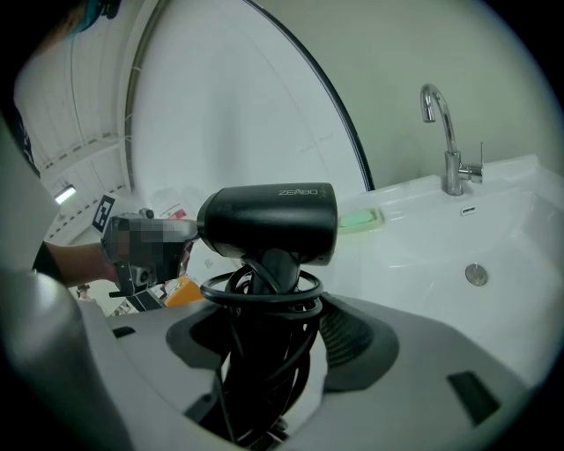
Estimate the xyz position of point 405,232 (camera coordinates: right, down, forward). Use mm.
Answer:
(280, 16, 237)

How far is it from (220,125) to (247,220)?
1.949 ft

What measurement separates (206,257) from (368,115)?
112.1 centimetres

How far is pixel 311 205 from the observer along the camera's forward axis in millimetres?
99

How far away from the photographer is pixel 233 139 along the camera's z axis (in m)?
0.470

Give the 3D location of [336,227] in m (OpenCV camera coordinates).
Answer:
(0.041, 0.001, 0.096)

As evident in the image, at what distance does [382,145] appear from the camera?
36.4 cm

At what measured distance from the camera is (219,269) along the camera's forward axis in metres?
0.874

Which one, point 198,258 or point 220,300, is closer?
point 220,300

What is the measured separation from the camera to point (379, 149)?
37.5cm

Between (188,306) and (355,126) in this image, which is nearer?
(188,306)

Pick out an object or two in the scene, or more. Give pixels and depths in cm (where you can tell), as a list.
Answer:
- green soap dish (359, 218): 32.4 cm
- black hair dryer (269, 221): 10.2 cm
- chrome faucet (454, 173)
- white sink counter (415, 221)

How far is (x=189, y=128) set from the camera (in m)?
0.529

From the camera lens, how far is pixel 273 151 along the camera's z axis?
43.3 cm

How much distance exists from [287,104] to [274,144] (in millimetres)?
136

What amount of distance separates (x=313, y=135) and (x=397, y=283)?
0.426 meters

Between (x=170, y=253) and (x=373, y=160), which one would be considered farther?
(x=373, y=160)

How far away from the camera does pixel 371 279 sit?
224 mm
